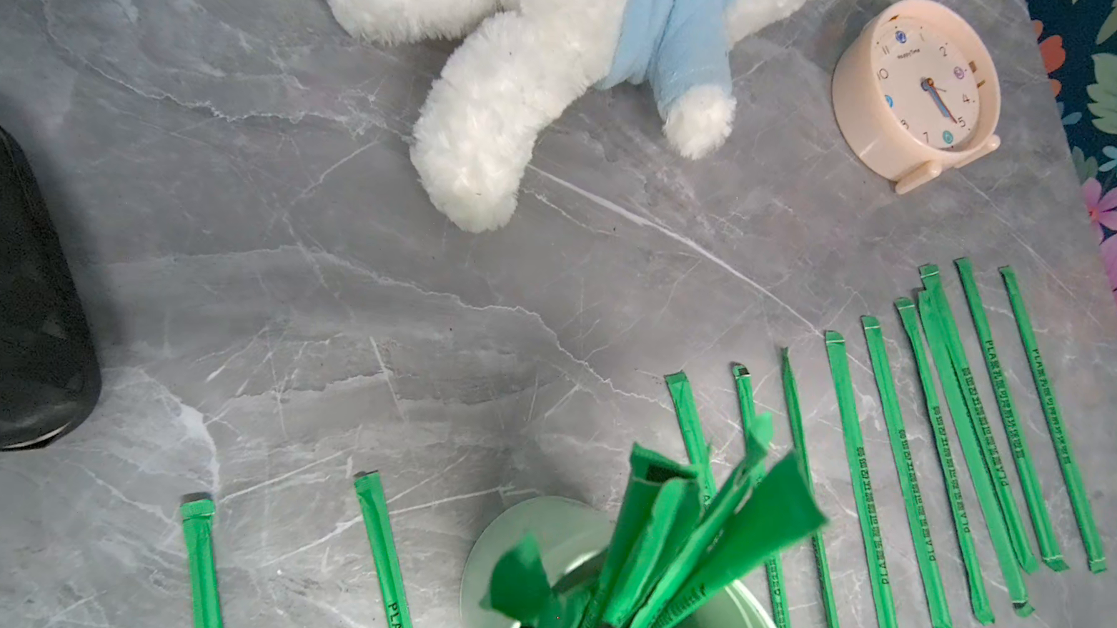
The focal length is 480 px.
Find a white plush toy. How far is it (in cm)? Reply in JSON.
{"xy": [589, 15], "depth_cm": 25.0}
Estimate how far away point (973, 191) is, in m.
0.411
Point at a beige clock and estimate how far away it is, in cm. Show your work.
Location: (917, 90)
Edge pixels: (878, 14), (950, 167)
Size in pixels = √((950 − 878)² + (167 − 14)²) = 169 px
Physical size ≈ 12.3 cm
Distance = focal length × physical size / size in pixels = 480 × 12.3 / 169 = 34.9 cm
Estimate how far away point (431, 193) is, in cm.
27.0
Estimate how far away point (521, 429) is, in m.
0.293
